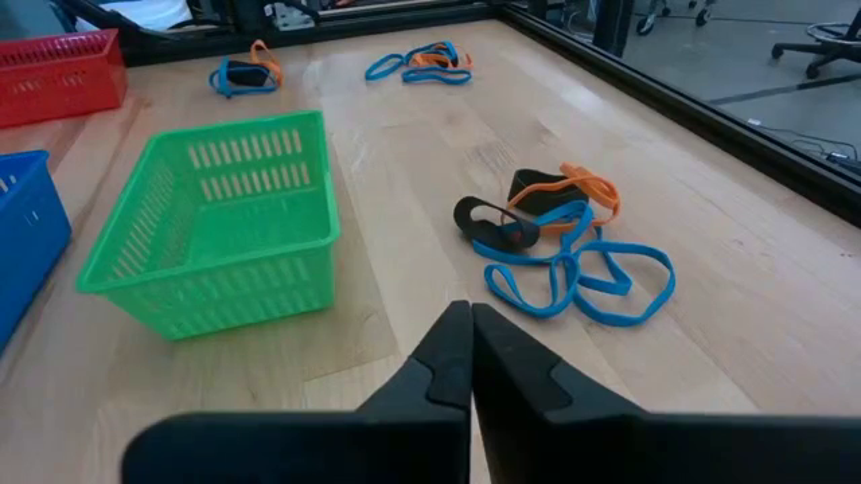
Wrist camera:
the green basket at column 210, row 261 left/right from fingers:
11 cm to the left
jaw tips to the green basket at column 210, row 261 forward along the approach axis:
8 cm
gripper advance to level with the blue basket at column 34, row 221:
15 cm
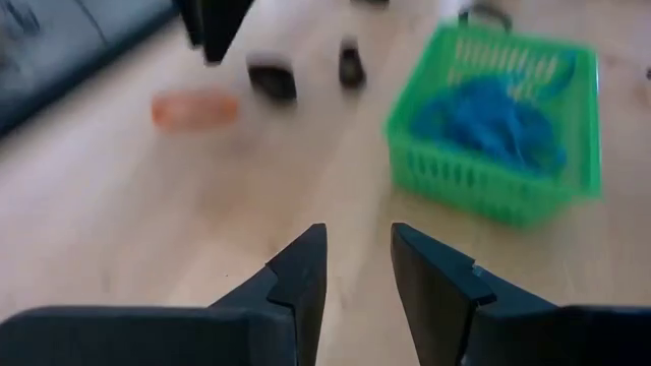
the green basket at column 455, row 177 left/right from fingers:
6 cm to the right
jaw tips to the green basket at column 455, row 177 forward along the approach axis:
9 cm
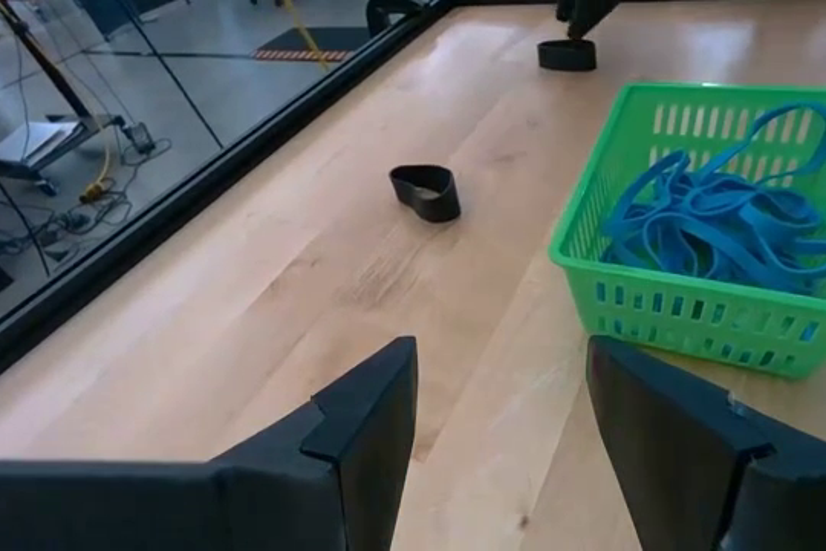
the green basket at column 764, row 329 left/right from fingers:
10 cm to the right
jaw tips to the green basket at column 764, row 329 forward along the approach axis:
6 cm
